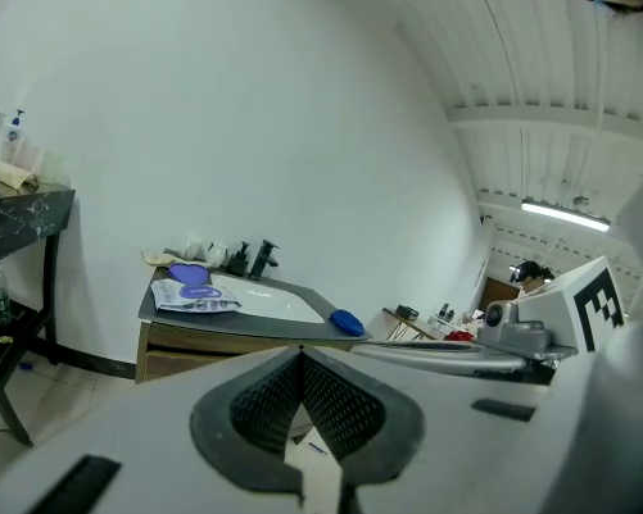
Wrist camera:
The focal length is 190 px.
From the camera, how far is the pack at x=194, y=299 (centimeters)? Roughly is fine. Around 37 centimeters
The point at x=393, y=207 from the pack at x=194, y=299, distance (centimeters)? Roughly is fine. Around 141 centimeters
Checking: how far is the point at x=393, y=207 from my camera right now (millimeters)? Around 1412 millimeters
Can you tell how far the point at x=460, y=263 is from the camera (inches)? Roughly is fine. Around 118 inches
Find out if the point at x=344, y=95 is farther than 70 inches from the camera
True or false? False
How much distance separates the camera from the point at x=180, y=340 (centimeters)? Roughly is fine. Around 32 centimeters
